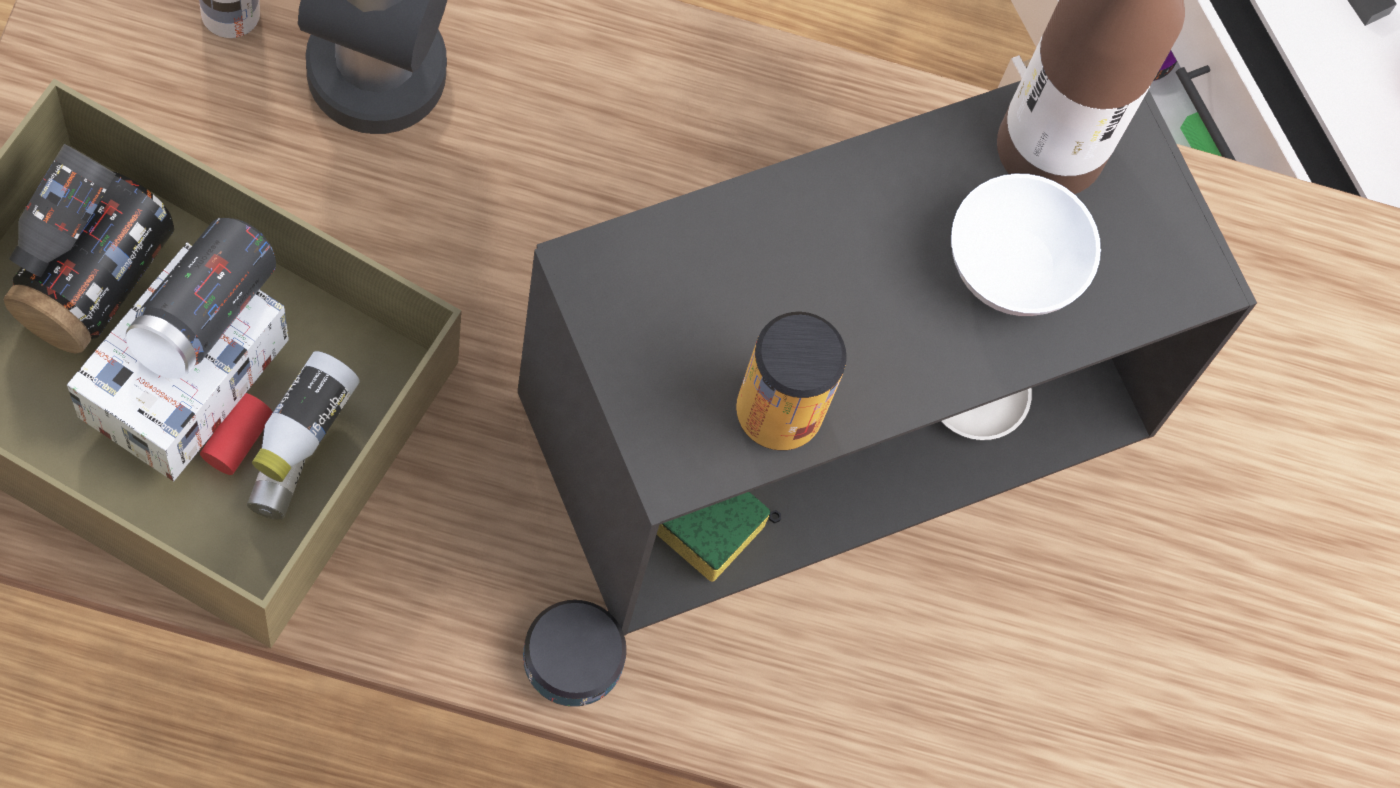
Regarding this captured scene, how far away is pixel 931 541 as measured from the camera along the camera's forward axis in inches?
93.37

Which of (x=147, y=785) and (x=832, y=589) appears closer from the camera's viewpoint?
(x=832, y=589)

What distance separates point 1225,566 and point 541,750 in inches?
41.68

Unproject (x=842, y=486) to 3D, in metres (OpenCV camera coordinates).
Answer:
(0.124, 0.080, 2.374)

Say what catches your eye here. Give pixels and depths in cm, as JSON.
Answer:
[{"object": "can", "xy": [790, 380], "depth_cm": 194.2}]

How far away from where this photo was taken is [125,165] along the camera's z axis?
93.82 inches

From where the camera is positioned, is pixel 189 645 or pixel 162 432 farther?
pixel 189 645

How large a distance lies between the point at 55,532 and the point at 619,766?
1053 millimetres

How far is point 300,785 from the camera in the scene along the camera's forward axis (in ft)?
10.321

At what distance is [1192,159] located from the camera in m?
2.529

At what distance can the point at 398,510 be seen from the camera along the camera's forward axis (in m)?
2.331

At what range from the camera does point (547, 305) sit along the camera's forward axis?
2.116 m

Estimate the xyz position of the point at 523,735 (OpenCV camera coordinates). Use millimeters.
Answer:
(-206, 398, 3193)

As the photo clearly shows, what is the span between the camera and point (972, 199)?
2.096 m

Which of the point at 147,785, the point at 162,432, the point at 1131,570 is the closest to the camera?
the point at 162,432

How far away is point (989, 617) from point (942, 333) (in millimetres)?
353

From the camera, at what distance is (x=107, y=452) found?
7.608 ft

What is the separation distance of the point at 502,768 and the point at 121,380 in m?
1.067
